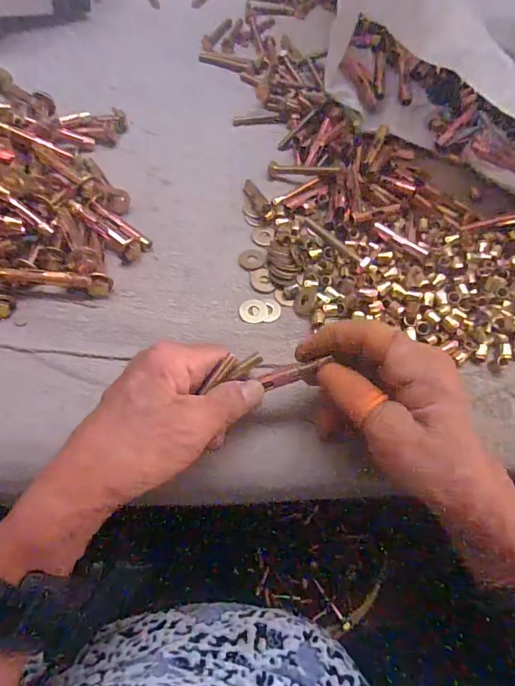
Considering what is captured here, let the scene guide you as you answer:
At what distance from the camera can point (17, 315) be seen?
0.28m

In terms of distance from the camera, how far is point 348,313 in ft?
0.99

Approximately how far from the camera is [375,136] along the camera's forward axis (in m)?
0.37

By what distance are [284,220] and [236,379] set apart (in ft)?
0.53

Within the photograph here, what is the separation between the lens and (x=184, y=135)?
0.39 metres

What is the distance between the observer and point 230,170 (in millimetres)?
374

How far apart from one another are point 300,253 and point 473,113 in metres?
0.22

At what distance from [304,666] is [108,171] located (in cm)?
39.2

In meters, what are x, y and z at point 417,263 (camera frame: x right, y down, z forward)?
(0.124, -0.061, 0.323)

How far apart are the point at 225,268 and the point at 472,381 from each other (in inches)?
7.77

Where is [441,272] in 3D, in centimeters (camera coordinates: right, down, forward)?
(14.0, -5.3, 31.9)

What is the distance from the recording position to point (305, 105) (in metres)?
0.40

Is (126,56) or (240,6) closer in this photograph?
(126,56)

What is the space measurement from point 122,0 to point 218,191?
310 mm

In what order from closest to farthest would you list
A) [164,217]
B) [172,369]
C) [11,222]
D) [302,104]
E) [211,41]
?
[172,369]
[11,222]
[164,217]
[302,104]
[211,41]

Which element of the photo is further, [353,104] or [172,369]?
[353,104]

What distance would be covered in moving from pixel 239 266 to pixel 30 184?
0.533ft

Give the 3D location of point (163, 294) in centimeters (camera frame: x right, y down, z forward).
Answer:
(-6.9, -3.6, 30.8)

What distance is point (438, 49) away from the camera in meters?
0.29

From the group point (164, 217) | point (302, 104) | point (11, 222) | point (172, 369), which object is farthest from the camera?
point (302, 104)

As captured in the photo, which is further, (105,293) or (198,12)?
(198,12)

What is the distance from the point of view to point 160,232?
1.101ft

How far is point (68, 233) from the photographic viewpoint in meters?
0.31
